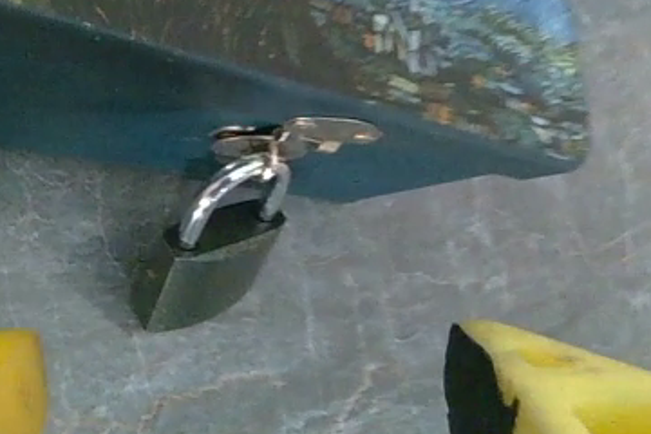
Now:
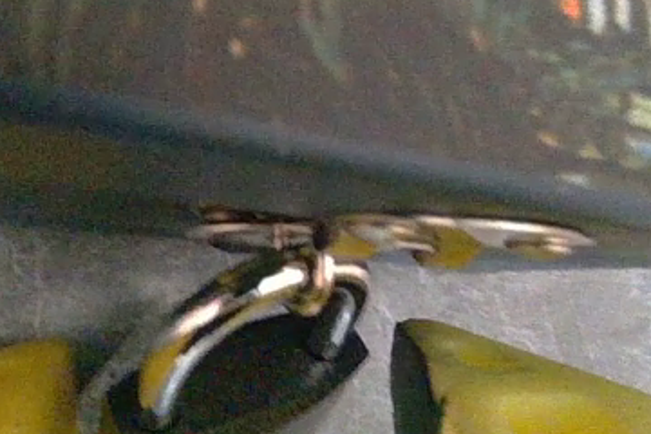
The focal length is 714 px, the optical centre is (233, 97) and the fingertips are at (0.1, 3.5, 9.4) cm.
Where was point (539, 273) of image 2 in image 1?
[378, 200]
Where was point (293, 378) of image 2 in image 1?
[249, 227]
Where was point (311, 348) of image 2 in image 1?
[259, 215]
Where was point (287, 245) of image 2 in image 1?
[256, 147]
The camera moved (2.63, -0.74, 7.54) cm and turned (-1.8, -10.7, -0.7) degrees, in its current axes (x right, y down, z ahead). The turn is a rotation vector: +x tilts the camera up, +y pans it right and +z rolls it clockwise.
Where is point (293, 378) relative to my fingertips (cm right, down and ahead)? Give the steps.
In image 1: (249, 227)
Lens distortion: small
With the camera's turn undone = (249, 227) rotated by (1.8, 10.7, 0.7) degrees = (383, 207)
Parallax in y = 207 - 378 = -171 px
Pixels from centre = 207 - 97 = 110 px
Depth = (focal length * move down - pixels from centre * move ahead) / parallax = (714 * (-0.74) - 110 * 7.54) / (-171) = (-528.36 - 829.4) / (-171) = -1357.76 / (-171) = 7.9 cm
Right of the camera = (x - centre x) * depth / focal length = (293 - 233) * 7.9 / 714 = 0.7 cm
Down from the camera = (y - centre y) * depth / focal length = (378 - 97) * 7.9 / 714 = 3.1 cm
From the fingertips = (right, down, depth) - fingertips = (0.7, 3.1, 7.9) - (0.1, 3.5, 9.4) = (0.6, -0.4, -1.5) cm
Would the fingertips close on that exact spot? yes
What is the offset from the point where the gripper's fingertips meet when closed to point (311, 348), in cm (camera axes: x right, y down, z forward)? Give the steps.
In image 1: (259, 215)
Lens distortion: small
With the camera's turn undone = (259, 215) rotated by (1.8, 10.7, 0.7) degrees = (393, 196)
Parallax in y = 196 - 348 = -152 px
Pixels from centre = 196 - 97 = 99 px
Depth = (focal length * move down - pixels from centre * move ahead) / parallax = (714 * (-0.74) - 99 * 7.54) / (-152) = (-528.36 - 746.46) / (-152) = -1274.82 / (-152) = 8.4 cm
Right of the camera = (x - centre x) * depth / focal length = (311 - 233) * 8.4 / 714 = 0.9 cm
Down from the camera = (y - centre y) * depth / focal length = (348 - 97) * 8.4 / 714 = 3.0 cm
From the fingertips = (right, down, depth) - fingertips = (0.9, 3.0, 8.4) - (0.1, 3.5, 9.4) = (0.8, -0.5, -1.0) cm
Would the fingertips close on that exact spot? yes
